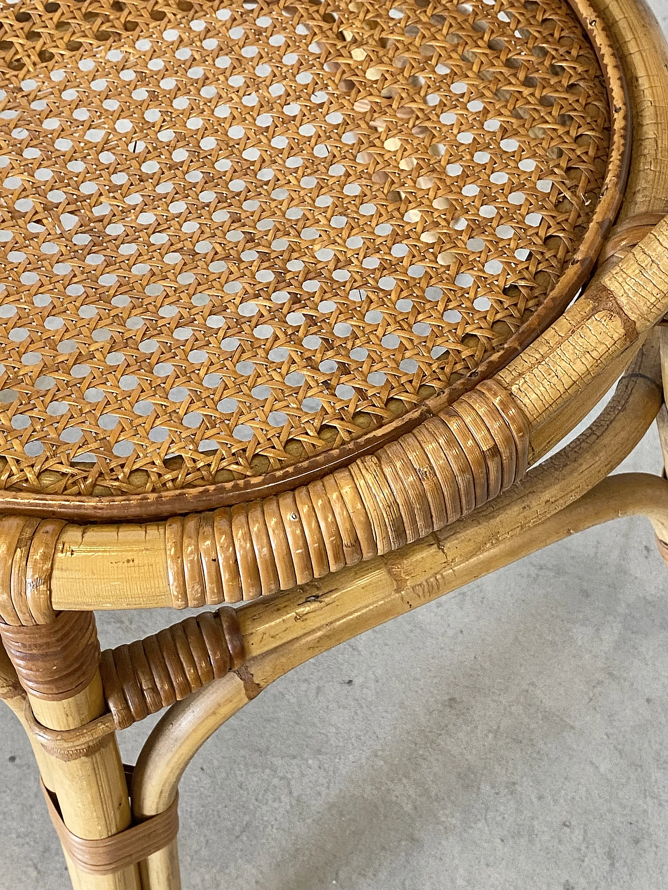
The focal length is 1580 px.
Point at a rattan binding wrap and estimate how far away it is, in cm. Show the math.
Pixel: (354, 506)
Endpoints: (172, 586), (527, 431)
Size in pixels = sqrt((527 - 172)^2 + (586 - 431)^2) = 387 px
Real size: about 13.0 cm
Depth = focal length * real size / size in pixels = 1580 * 13.0 / 387 = 53.1 cm
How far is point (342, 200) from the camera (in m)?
0.623
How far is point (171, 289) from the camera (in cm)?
59.7
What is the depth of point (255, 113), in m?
0.650
